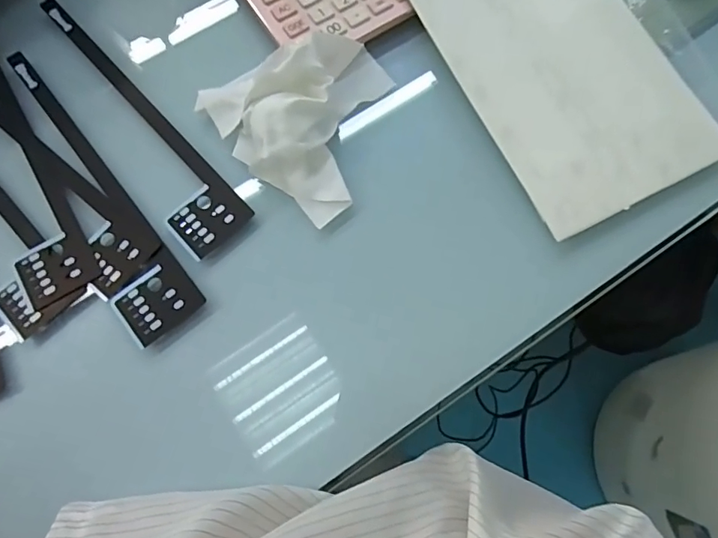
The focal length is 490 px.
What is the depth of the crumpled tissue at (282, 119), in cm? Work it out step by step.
Opposite edges: (210, 88), (323, 227)
Real size ≈ 11.0 cm
Size in the image = √((323 − 210)² + (227 − 88)²) = 179 px
Distance from the camera = focal length × real size / size in the image = 490 × 11.0 / 179 = 30.1 cm
